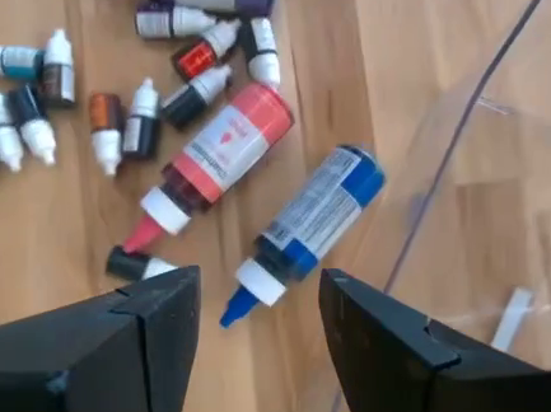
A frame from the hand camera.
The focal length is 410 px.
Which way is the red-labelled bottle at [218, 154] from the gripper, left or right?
The answer is left.
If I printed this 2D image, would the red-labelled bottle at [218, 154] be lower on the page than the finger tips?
No.
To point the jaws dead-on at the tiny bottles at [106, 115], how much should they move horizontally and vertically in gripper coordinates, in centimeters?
Move the gripper 8.2 centimeters left and 2.5 centimeters up.
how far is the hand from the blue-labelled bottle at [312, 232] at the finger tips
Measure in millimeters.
It measures 113 millimeters.
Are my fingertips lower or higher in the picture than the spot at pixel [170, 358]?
The fingertips are higher in the picture.
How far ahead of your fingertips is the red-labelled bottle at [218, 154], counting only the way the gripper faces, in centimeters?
That'd be 12.4 centimeters.
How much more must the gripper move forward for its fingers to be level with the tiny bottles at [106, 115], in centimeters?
15.4 centimeters more.
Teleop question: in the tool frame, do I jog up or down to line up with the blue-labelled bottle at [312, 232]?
Move the gripper down.
